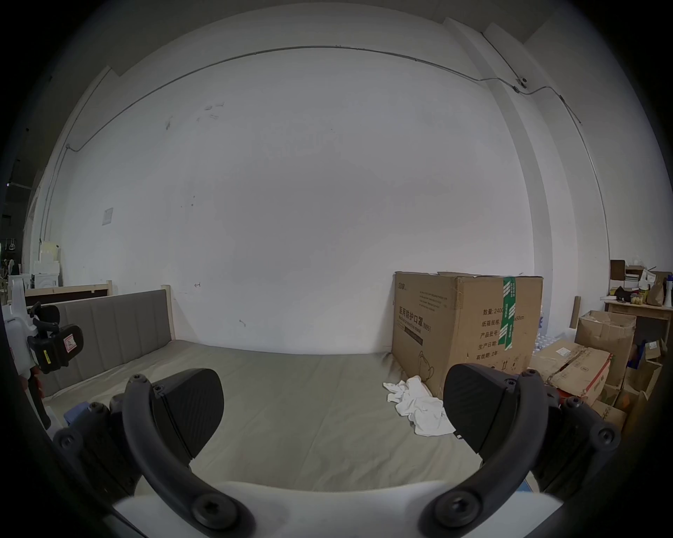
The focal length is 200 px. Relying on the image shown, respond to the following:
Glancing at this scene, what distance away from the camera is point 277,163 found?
1.119 m

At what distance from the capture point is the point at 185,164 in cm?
108.4

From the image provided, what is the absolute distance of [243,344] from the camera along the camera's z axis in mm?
1116

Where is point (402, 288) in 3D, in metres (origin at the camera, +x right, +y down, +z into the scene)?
(0.351, 0.101, 1.028)

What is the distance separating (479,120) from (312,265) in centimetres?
195.0

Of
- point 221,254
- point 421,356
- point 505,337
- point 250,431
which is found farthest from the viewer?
point 221,254

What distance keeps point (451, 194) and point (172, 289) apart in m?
2.050

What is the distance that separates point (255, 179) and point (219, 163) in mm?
332

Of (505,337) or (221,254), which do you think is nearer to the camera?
(505,337)

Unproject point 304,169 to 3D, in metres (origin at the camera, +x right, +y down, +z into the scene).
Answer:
(-0.198, -0.624, 1.126)

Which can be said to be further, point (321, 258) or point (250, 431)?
point (321, 258)

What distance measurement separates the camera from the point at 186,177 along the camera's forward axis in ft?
3.568

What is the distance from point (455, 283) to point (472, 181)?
111.5 cm

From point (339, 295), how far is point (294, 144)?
101.0 centimetres

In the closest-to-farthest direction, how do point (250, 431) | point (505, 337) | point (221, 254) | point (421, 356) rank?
point (250, 431) < point (505, 337) < point (421, 356) < point (221, 254)

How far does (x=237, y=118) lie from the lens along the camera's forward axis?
3.603 ft

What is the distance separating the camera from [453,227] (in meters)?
1.162

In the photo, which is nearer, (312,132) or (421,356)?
(421,356)

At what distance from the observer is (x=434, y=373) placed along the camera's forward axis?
62.0 cm

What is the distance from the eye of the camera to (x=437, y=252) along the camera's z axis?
1.162 metres

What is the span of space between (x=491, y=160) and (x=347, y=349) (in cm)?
185.0

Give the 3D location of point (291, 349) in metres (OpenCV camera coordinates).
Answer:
(-0.272, 0.482, 1.129)

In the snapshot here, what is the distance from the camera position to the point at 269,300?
3.692ft
